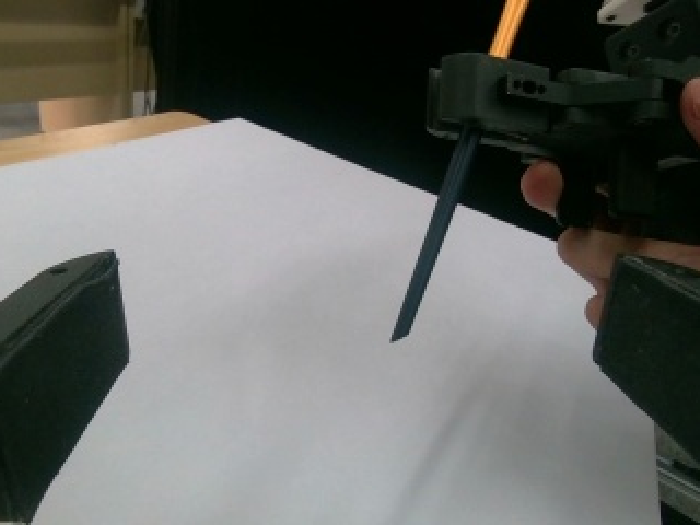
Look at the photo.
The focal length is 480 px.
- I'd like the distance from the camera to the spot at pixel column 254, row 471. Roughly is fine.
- 20 centimeters.
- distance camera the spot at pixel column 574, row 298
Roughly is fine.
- Looks like 41 centimeters.
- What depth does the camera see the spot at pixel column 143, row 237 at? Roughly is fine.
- The spot at pixel column 143, row 237 sits about 33 centimeters away.
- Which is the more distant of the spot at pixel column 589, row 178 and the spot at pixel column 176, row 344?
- My answer is the spot at pixel column 176, row 344.
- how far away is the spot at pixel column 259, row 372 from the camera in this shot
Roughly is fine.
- 25 centimeters.
